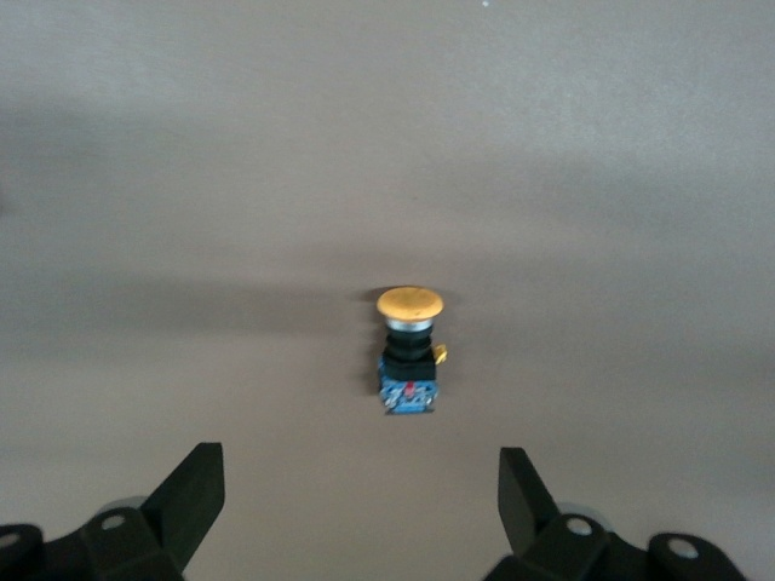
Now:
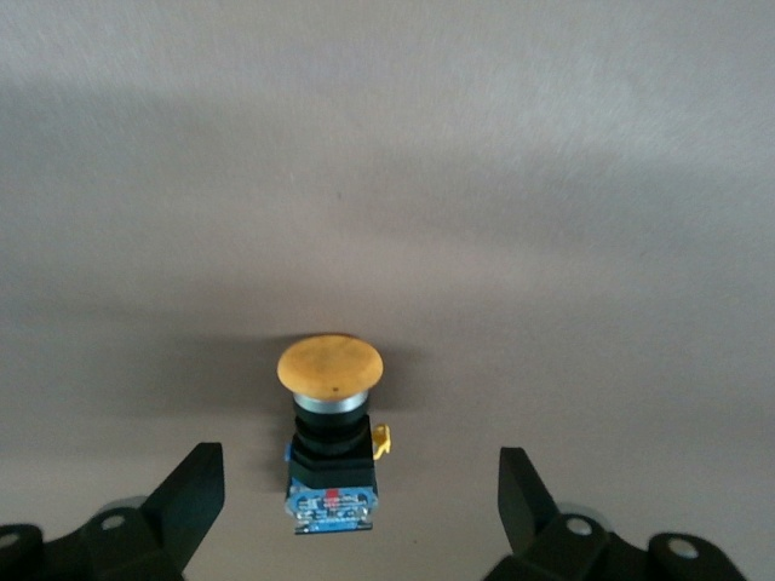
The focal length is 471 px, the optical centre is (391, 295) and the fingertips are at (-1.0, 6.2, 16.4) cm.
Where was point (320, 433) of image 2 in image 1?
[403, 344]
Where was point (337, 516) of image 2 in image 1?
[412, 401]
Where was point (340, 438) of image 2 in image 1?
[416, 348]
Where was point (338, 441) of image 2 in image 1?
[415, 350]
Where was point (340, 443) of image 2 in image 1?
[417, 351]
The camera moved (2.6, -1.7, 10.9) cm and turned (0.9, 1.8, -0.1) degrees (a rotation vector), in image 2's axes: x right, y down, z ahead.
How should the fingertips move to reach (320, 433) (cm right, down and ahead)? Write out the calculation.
In image 1: (403, 344)
Lens distortion: small
With the camera's turn undone = (403, 344) rotated by (-0.9, -1.8, 0.1) degrees = (388, 351)
Shift in y = 351 − 433 = -82 px
Pixels from centre = 351 − 295 = 56 px
Depth = (focal length × move down − pixels from centre × move ahead) / shift = (471 × (-1.7) − 56 × 10.9) / (-82) = (-800.7 − 610.4) / (-82) = -1411.1 / (-82) = 17.2 cm
Right of the camera = (x − centre x) × depth / focal length = (320 − 391) × 17.2 / 471 = -2.6 cm
Down from the camera = (y − centre y) × depth / focal length = (433 − 295) × 17.2 / 471 = 5.0 cm
Offset = (right, down, depth) − fingertips = (-2.6, 5.0, 17.2) − (-1.0, 6.2, 16.4) = (-1.6, -1.2, 0.8) cm
Would closing now pinch that exact spot? maybe
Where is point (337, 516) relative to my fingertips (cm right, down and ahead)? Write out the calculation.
In image 1: (412, 401)
Lens distortion: small
With the camera's turn undone = (412, 401) rotated by (-0.9, -1.8, 0.1) degrees = (397, 409)
Shift in y = 409 − 516 = -107 px
Pixels from centre = 409 − 295 = 114 px
Depth = (focal length × move down − pixels from centre × move ahead) / shift = (471 × (-1.7) − 114 × 10.9) / (-107) = (-800.7 − 1242.6) / (-107) = -2043.3 / (-107) = 19.1 cm
Right of the camera = (x − centre x) × depth / focal length = (337 − 391) × 19.1 / 471 = -2.2 cm
Down from the camera = (y − centre y) × depth / focal length = (516 − 295) × 19.1 / 471 = 9.0 cm
Offset = (right, down, depth) − fingertips = (-2.2, 9.0, 19.1) − (-1.0, 6.2, 16.4) = (-1.2, 2.8, 2.7) cm
Would closing now pinch that exact spot? no
